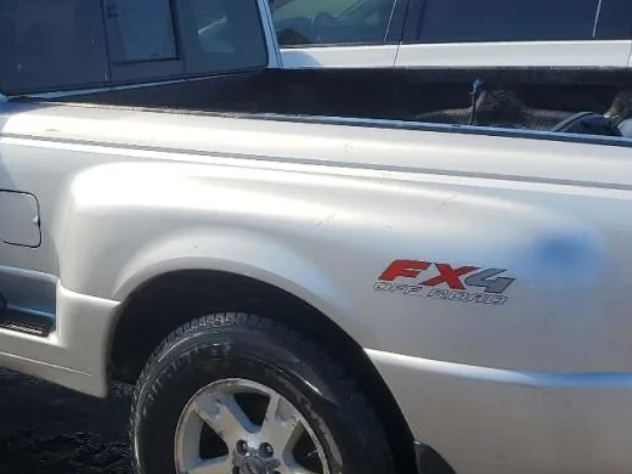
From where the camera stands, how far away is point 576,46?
6531 millimetres

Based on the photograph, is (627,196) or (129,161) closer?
(627,196)

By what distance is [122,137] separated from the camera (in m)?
3.53

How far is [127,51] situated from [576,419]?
2.40 m

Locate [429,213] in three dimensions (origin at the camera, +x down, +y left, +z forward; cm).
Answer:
(-5, -26, 296)

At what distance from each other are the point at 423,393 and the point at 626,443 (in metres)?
0.47

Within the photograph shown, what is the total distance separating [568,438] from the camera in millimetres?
2898

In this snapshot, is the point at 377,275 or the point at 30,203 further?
the point at 30,203

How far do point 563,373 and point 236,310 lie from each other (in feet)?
3.21

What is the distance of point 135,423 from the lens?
139 inches

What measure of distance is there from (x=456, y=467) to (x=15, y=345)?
1547 mm

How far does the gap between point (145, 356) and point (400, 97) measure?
64.6 inches

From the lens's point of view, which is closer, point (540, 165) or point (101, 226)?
point (540, 165)

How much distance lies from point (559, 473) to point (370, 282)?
24.7 inches

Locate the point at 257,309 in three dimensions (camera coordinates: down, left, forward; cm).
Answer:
(20, 16, 339)

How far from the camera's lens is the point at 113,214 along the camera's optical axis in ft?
11.4

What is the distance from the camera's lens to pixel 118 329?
3.72 m

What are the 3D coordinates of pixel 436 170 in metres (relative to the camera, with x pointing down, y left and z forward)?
(-0.15, -0.28, 2.99)

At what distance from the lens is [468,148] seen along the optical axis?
299 cm

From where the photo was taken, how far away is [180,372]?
3.41 meters

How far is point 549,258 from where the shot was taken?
2.81 m
